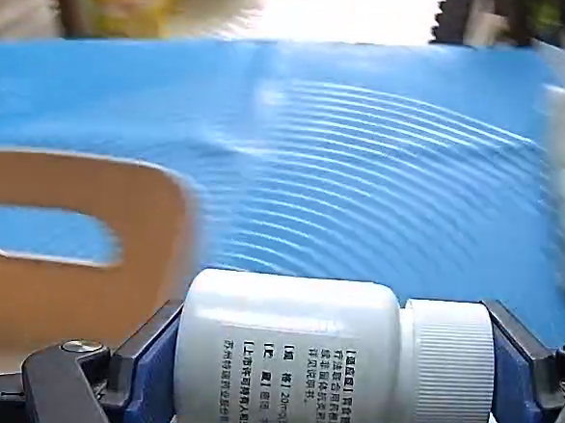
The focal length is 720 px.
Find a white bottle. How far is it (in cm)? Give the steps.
Position in the image: (315, 368)
Edge pixels: (175, 355), (493, 383)
Apparent size = sqrt((493 - 175)^2 + (383 - 355)^2) = 319 px
Real size: about 5.2 cm
Depth = focal length * real size / apparent size = 720 * 5.2 / 319 = 11.7 cm
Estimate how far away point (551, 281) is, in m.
0.379
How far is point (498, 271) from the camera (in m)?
0.388
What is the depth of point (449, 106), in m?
0.523
